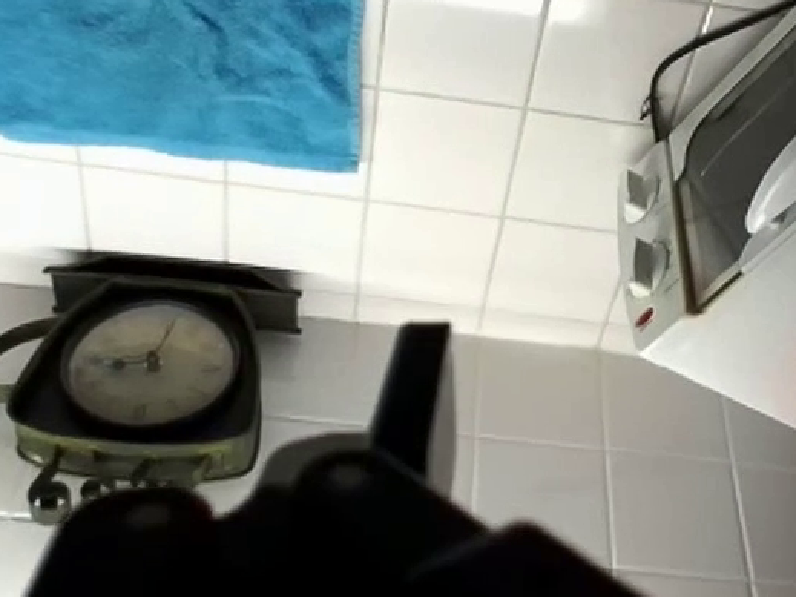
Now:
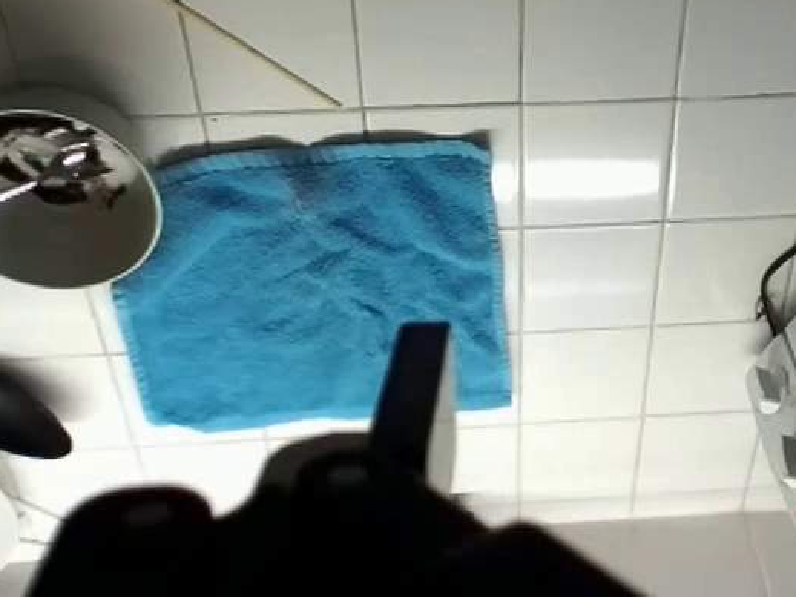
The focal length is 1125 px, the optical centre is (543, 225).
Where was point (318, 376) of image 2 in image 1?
[141, 95]
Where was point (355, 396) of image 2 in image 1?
[180, 131]
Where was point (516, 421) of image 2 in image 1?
[362, 195]
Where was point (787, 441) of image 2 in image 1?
[642, 246]
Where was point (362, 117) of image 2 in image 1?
out of view
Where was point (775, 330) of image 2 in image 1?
[658, 137]
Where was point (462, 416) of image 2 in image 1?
[303, 177]
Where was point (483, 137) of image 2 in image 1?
out of view
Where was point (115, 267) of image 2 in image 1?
out of view
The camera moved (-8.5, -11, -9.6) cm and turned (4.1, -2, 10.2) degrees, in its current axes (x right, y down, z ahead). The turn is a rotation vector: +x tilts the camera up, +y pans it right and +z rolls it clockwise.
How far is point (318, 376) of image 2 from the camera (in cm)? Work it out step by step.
Same point in image 1: (141, 95)
Lens distortion: small
Without the rotation = (141, 95) rotated by (-4.1, 2, -10.2) degrees = (177, 245)
Disparity in x = 177 - 318 = -141 px
Pixels from centre = 177 - 543 = -366 px
Depth = (focal length * move right - pixels from centre * move ahead) / disparity = (1125 * (-8.5) - (-366) * (-9.6)) / (-141) = (-9562.5 - 3513.6) / (-141) = -13076.1 / (-141) = 92.7 cm
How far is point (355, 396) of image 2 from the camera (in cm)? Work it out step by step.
Same point in image 1: (180, 131)
Lens distortion: small
Without the rotation = (180, 131) rotated by (-4.1, 2, -10.2) degrees = (220, 273)
Disparity in x = 220 - 355 = -135 px
Pixels from centre = 220 - 543 = -323 px
Depth = (focal length * move right - pixels from centre * move ahead) / disparity = (1125 * (-8.5) - (-323) * (-9.6)) / (-135) = (-9562.5 - 3100.8) / (-135) = -12663.3 / (-135) = 93.8 cm
